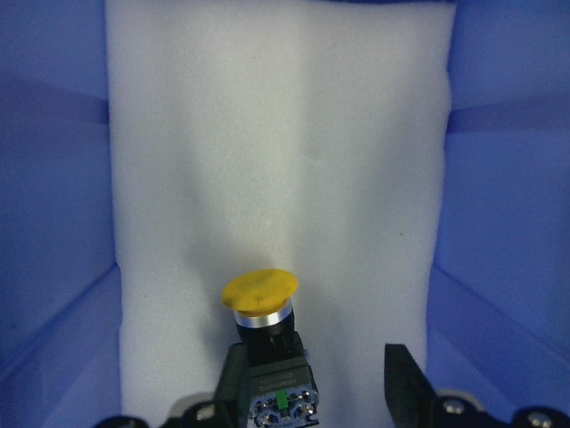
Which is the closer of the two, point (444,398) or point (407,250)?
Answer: Point (444,398)
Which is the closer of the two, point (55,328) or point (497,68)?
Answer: Point (55,328)
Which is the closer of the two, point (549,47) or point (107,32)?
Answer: Point (549,47)
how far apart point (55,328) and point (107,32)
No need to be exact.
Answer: 14 cm
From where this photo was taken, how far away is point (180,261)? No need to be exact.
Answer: 23 cm
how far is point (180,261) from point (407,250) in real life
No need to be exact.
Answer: 12 cm
